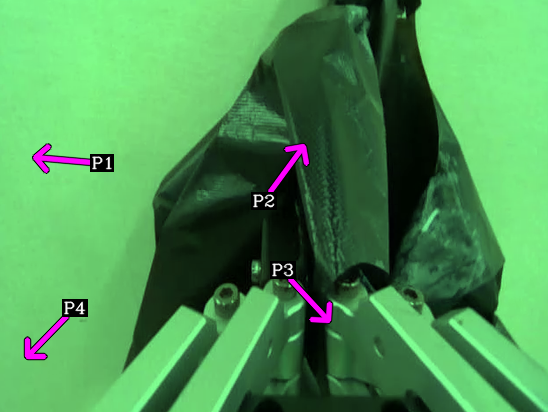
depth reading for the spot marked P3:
3.8 inches.
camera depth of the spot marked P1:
9.3 inches.
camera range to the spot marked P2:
4.3 inches.
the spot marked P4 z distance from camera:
13.2 inches.
